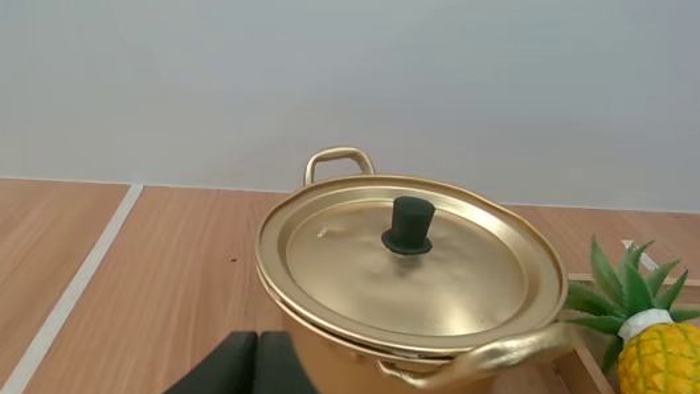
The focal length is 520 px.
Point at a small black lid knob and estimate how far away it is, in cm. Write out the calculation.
Pixel: (405, 238)
Edge pixels: (405, 254), (410, 196)
Size in pixels = √((410 − 405)² + (254 − 196)²) = 58 px
Real size ≈ 3.2 cm
Depth = focal length × real size / size in pixels = 520 × 3.2 / 58 = 28.7 cm
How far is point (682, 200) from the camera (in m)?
0.51
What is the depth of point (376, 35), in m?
0.43
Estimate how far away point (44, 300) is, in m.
0.34
